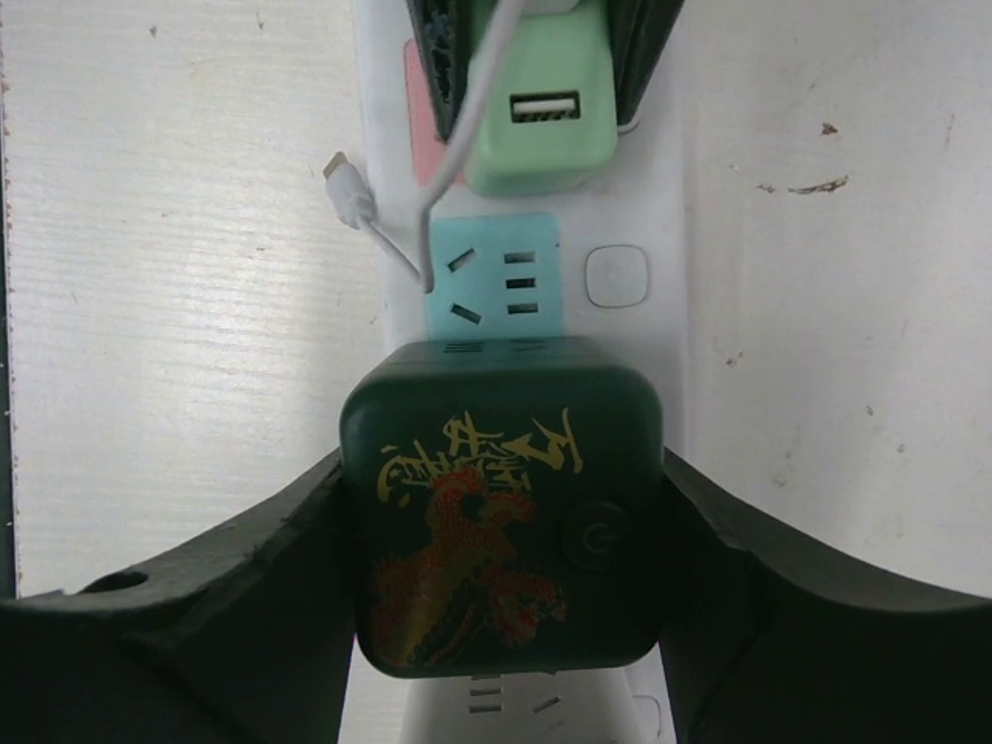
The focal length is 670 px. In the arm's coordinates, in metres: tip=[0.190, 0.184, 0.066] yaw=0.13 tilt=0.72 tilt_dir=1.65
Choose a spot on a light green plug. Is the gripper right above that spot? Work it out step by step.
Light green plug: at (547, 140)
Where the gripper would land: (507, 458)
Error right in the picture ≈ 0.007 m
Error up in the picture ≈ 0.064 m
Picture right, in the arm's axes = (cos(yaw), sin(yaw)) = (cos(0.13), sin(0.13)) = (0.992, 0.130)
Picture up, in the arm's axes = (-sin(yaw), cos(yaw)) = (-0.130, 0.992)
Move = error right × picture right + error up × picture up = 0.007 × (0.992, 0.130) + 0.064 × (-0.130, 0.992) = (-0.001, 0.064) m
Target = tip + move = (0.190, 0.184) + (-0.001, 0.064) = (0.189, 0.248) m
Distance to move = √((-0.001)² + 0.064²) = 0.064 m
Lined up (within 0.02 m)? 0.064 ≥ 0.02, so no
